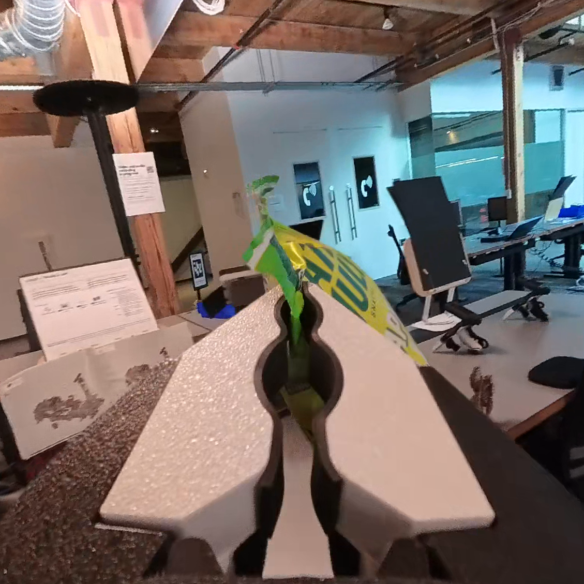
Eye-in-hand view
**Question:** Which one is closer to the lens, the spot at pixel [462, 353] or the spot at pixel [370, 368], in this image?
**Answer:** the spot at pixel [370, 368]

**Question:** Which one is closer to the lens, the spot at pixel [578, 359] or the spot at pixel [71, 433], in this image?
**Answer:** the spot at pixel [71, 433]

**Question:** Which one is closer to the lens, the spot at pixel [314, 334] or the spot at pixel [90, 313], in this image?
**Answer:** the spot at pixel [314, 334]

**Question:** Please verify whether the lens is less than 690 cm from the spot at pixel [343, 1]. True or false?
**Answer:** true

